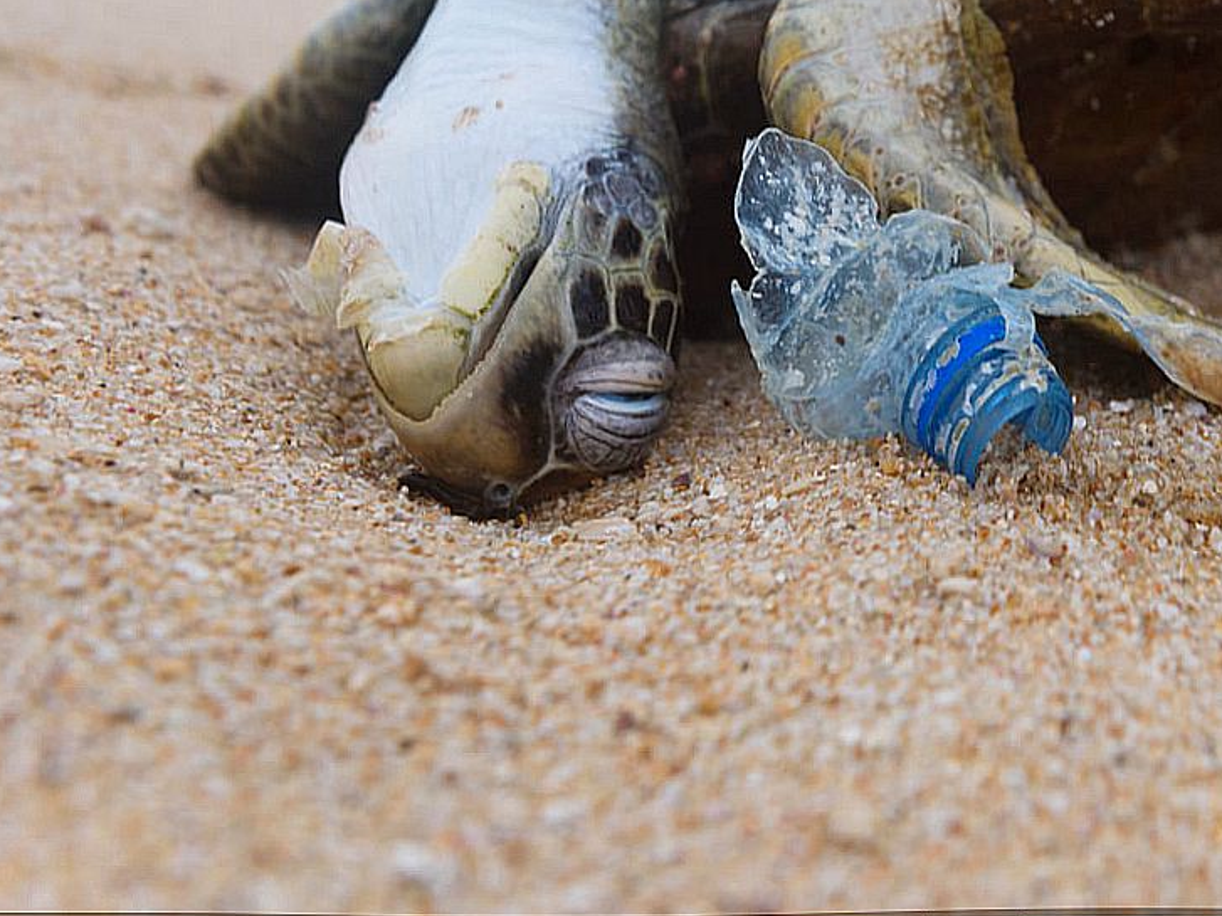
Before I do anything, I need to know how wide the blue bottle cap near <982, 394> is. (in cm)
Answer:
roughly 2.9 centimetres
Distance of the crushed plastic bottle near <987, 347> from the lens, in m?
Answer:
roughly 0.319 metres
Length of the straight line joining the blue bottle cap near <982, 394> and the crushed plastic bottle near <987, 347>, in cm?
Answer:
roughly 0.8 centimetres
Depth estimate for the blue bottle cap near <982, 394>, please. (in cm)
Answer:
roughly 31.8 centimetres
